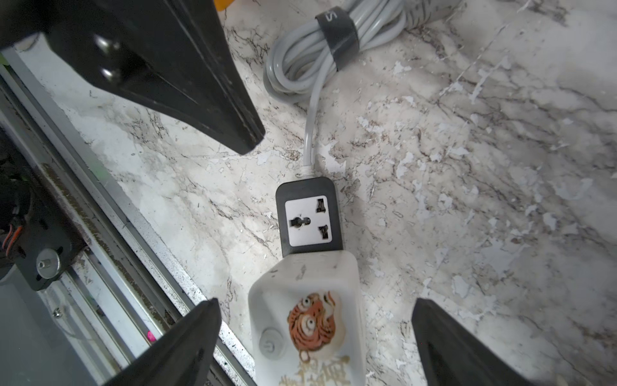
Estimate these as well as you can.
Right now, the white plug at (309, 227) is 8 cm from the gripper tips.
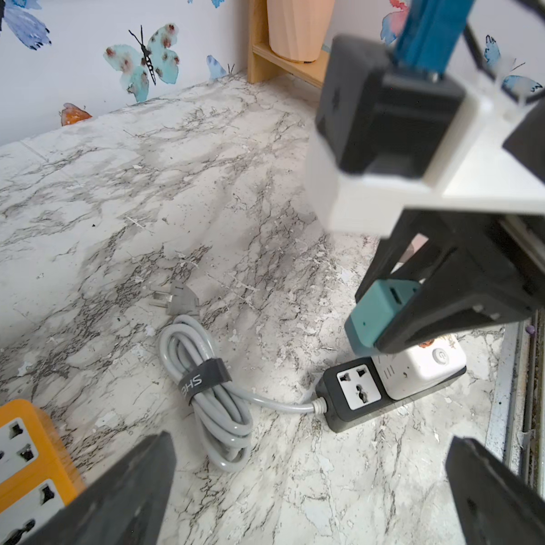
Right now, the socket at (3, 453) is 24 cm from the gripper tips.
